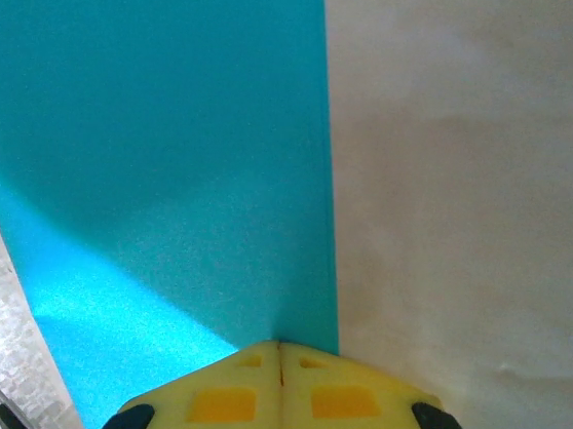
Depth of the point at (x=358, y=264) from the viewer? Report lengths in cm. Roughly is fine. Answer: About 7cm from the camera.
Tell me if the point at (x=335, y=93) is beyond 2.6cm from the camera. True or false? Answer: true
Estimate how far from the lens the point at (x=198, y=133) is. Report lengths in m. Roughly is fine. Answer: Close to 0.08m.
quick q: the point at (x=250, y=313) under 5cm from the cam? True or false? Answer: false
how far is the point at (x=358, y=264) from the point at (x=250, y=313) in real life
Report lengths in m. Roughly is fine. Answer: roughly 0.03m
